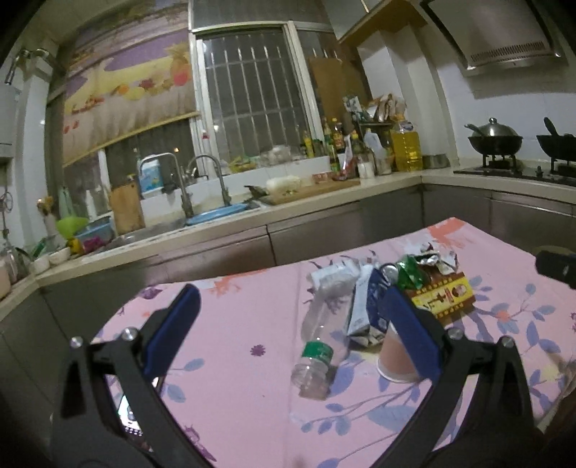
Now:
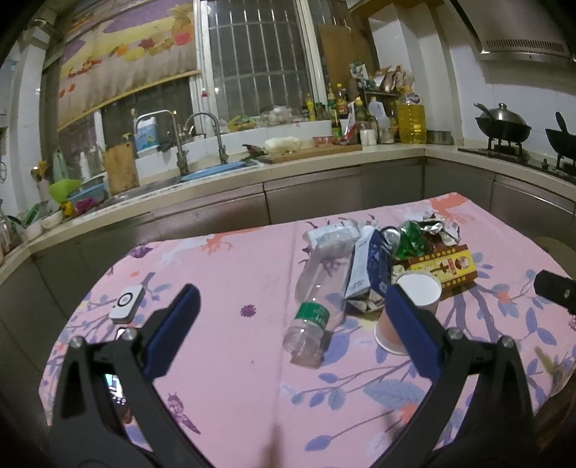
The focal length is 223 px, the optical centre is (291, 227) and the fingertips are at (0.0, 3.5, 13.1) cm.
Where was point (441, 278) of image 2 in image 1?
[438, 308]
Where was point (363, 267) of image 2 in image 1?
[362, 306]
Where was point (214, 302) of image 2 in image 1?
[225, 342]
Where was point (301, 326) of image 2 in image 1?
[307, 363]
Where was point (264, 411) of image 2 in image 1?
[275, 439]
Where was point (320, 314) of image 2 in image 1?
[324, 352]
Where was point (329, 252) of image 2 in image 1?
[331, 292]
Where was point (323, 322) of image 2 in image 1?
[327, 358]
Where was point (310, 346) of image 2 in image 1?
[317, 380]
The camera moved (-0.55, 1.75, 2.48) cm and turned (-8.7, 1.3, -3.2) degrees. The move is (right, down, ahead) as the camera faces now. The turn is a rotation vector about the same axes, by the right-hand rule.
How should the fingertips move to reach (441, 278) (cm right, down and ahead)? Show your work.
In image 1: (438, 308)
Lens distortion: too large to triangulate
Depth ≈ 25.5 cm
Right of the camera ≈ 21.0 cm
Down from the camera ≈ 7.2 cm
Offset = (right, down, depth) - fingertips = (21.0, 7.2, 25.5) - (0.0, 3.5, 13.1) = (21.0, 3.7, 12.4) cm
If I closed now, would that point be between the fingertips? no
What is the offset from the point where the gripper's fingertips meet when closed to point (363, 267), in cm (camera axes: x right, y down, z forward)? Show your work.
In image 1: (362, 306)
Lens distortion: too large to triangulate
Depth ≈ 27.3 cm
Right of the camera ≈ 9.2 cm
Down from the camera ≈ 5.1 cm
Offset = (right, down, depth) - fingertips = (9.2, 5.1, 27.3) - (0.0, 3.5, 13.1) = (9.2, 1.6, 14.2) cm
If I closed now, would that point be between the fingertips? no
